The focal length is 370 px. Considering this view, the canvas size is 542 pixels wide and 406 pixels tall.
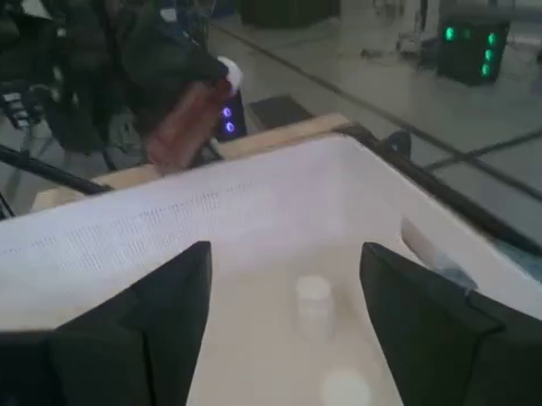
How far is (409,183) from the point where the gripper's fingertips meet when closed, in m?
0.198

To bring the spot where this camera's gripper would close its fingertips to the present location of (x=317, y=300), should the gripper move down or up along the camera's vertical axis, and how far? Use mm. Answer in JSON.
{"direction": "down", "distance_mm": 83}

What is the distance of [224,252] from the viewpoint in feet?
1.294

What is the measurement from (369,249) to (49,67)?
0.908 ft

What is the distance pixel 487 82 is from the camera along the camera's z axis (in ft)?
11.129

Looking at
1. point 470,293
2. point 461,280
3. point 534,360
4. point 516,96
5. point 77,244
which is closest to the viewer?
point 534,360

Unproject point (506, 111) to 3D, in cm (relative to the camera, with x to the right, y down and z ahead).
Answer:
(182.1, -71.2, 290.6)

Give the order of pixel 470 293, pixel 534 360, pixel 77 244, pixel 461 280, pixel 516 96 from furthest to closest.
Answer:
pixel 516 96 > pixel 77 244 > pixel 461 280 > pixel 470 293 > pixel 534 360

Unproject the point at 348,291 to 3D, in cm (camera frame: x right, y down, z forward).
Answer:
(8.9, 10.3, 43.1)

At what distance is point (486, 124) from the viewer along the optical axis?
276.4 centimetres

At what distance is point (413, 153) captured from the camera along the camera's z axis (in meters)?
2.558

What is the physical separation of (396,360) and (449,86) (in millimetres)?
3923

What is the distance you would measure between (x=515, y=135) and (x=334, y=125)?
2.290 m

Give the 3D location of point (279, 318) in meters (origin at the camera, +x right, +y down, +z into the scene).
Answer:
(0.010, 0.137, 0.436)

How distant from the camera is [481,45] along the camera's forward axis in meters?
3.295

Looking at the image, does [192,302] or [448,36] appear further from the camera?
[448,36]

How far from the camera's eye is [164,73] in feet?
0.920

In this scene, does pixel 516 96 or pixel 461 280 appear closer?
pixel 461 280

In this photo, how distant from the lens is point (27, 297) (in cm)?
33.9

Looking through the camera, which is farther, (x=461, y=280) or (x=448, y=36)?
(x=448, y=36)

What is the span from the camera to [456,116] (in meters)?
2.935

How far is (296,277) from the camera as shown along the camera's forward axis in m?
0.448

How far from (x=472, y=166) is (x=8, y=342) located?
104.23 inches

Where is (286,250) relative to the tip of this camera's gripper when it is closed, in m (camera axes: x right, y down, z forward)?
(0.012, 0.037, 0.313)

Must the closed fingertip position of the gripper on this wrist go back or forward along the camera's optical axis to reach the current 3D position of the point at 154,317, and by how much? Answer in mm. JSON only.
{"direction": "back", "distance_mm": 43}

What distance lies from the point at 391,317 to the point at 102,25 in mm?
270

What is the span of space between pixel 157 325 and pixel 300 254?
372 mm
